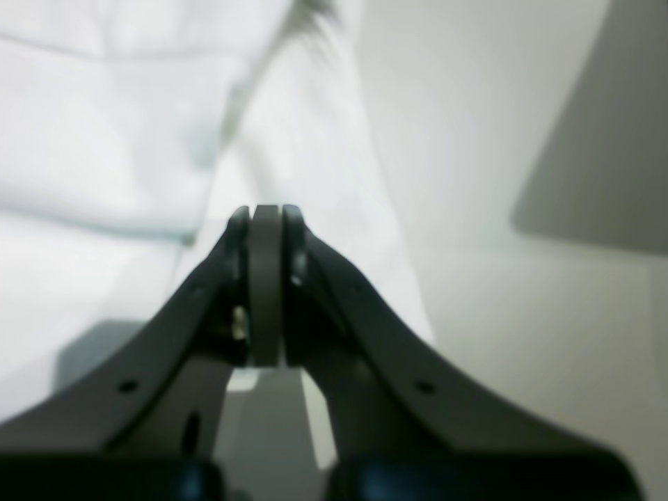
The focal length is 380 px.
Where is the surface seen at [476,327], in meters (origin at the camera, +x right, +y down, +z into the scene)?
(0.063, 0.034, 0.177)

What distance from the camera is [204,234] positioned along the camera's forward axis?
121 millimetres

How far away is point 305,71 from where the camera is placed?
0.139 m

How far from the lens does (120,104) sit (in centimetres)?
10.9

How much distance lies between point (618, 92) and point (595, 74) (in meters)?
0.022

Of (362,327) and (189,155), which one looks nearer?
(362,327)

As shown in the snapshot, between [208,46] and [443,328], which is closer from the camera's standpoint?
[208,46]

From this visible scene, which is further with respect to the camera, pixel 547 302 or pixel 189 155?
pixel 547 302

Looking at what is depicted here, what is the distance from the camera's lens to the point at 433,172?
0.166 metres

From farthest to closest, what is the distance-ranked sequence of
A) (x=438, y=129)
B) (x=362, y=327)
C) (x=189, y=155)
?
(x=438, y=129)
(x=189, y=155)
(x=362, y=327)

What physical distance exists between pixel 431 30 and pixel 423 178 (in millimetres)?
63

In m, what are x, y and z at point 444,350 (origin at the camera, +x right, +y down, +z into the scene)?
(0.047, 0.042, 0.167)

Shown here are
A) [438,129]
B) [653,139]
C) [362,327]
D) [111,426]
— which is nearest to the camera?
[111,426]

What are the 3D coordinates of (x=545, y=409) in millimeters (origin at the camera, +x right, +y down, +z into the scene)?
(103, 78, 197)

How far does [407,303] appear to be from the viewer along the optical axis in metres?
0.159

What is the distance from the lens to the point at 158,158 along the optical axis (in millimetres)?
114

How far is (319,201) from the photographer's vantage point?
0.461 feet

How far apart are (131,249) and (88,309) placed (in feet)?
0.069

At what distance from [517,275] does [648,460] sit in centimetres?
15.7

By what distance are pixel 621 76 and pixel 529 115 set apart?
8.1 centimetres

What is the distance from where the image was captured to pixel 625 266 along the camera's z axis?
230 mm

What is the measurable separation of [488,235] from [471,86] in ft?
0.220

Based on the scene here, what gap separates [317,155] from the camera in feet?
0.461
